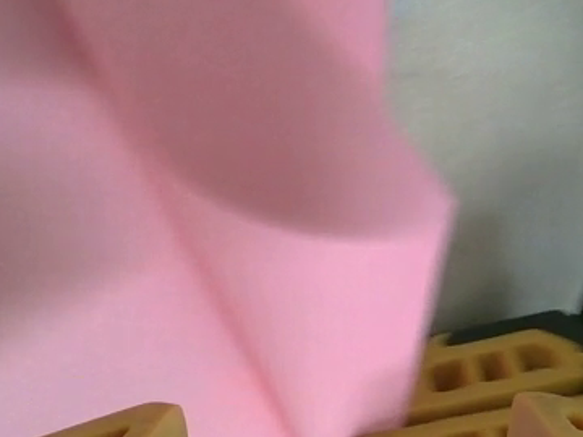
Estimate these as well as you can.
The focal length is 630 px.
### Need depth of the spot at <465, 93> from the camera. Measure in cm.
15.4

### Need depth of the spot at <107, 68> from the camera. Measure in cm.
10.0

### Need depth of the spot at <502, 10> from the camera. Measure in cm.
15.1

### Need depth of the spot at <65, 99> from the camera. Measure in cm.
10.0

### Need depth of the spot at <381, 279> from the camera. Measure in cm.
12.1

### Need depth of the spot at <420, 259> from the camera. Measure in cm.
12.1

